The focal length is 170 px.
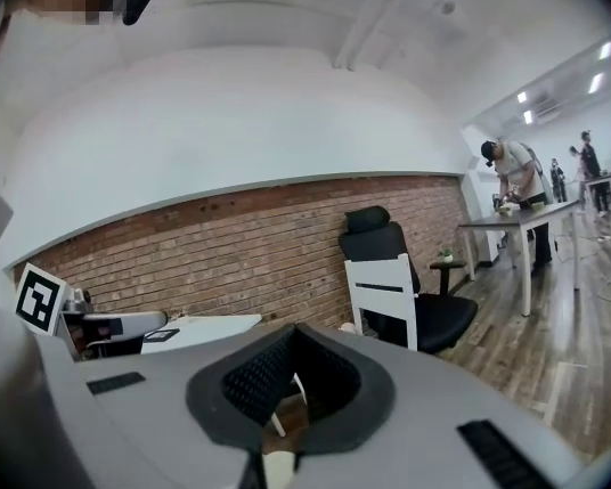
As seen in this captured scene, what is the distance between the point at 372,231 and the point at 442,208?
133.0 cm

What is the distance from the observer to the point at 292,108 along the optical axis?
1.074 m

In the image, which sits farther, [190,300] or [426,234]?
[426,234]

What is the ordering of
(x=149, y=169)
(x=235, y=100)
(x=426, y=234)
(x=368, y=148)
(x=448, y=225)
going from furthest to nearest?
(x=448, y=225) → (x=426, y=234) → (x=368, y=148) → (x=235, y=100) → (x=149, y=169)

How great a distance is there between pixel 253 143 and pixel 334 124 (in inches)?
26.13

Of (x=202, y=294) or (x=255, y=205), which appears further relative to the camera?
(x=255, y=205)

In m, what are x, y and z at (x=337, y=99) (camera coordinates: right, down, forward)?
(0.293, -1.270, 1.221)

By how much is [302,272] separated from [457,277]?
1930mm

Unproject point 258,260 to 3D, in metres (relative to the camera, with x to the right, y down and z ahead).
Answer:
(-0.292, 0.100, 1.034)

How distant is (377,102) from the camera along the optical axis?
4.541ft

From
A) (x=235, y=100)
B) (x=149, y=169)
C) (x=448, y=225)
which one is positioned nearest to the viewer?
(x=149, y=169)

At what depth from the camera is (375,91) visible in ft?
4.618

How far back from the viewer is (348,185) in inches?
51.11

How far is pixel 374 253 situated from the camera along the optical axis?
1084 millimetres

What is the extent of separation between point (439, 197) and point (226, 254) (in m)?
2.268

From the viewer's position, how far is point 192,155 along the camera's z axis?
84.0cm

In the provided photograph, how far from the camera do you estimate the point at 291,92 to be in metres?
1.089

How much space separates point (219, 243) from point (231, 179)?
15.34 inches

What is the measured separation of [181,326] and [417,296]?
137.2 centimetres

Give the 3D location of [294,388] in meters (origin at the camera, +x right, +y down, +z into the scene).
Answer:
(-0.068, 0.975, 0.966)

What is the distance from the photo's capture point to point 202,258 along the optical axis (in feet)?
3.057

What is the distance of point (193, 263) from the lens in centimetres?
91.1

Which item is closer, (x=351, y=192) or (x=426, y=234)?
(x=351, y=192)
